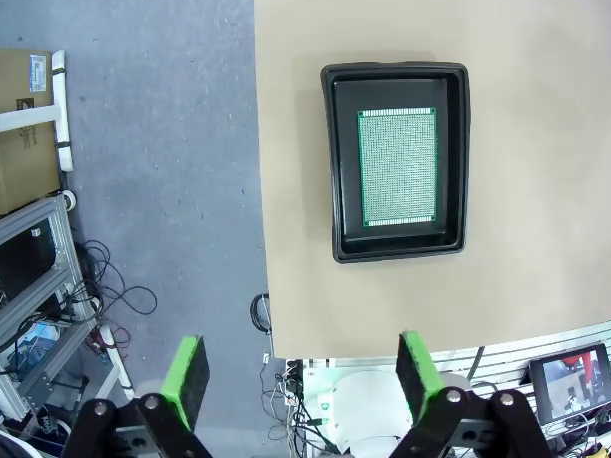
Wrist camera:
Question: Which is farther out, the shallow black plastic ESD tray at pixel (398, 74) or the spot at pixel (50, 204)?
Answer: the spot at pixel (50, 204)

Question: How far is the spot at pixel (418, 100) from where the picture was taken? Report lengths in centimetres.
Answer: 32.8cm

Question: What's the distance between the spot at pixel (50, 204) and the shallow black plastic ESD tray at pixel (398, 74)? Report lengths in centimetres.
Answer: 130.2cm

